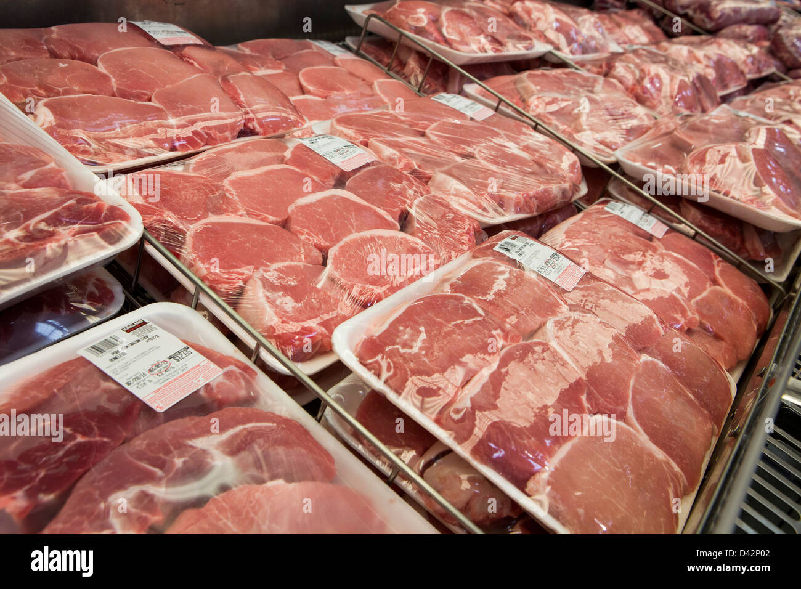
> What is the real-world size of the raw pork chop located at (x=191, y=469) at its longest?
The actual length of the raw pork chop located at (x=191, y=469) is close to 7.1 inches.
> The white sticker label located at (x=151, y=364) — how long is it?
In the real world, the longest dimension of the white sticker label located at (x=151, y=364) is about 3.8 inches.
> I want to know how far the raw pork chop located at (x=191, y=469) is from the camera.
The raw pork chop located at (x=191, y=469) is at a depth of 17.7 inches.
